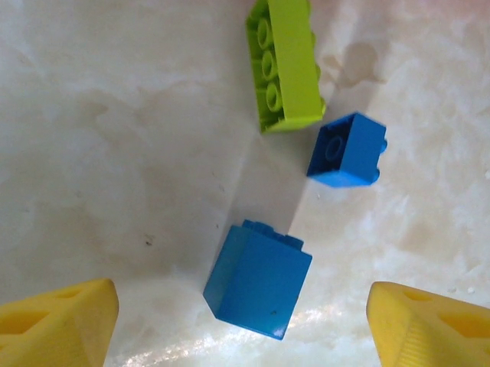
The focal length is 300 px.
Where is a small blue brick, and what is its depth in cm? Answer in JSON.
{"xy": [346, 150], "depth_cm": 14.1}
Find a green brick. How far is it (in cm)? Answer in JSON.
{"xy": [285, 64], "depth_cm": 13.4}
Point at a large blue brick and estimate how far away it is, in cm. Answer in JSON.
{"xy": [258, 279], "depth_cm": 12.6}
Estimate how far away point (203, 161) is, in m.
0.153
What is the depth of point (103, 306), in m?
0.085
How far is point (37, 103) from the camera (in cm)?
13.3
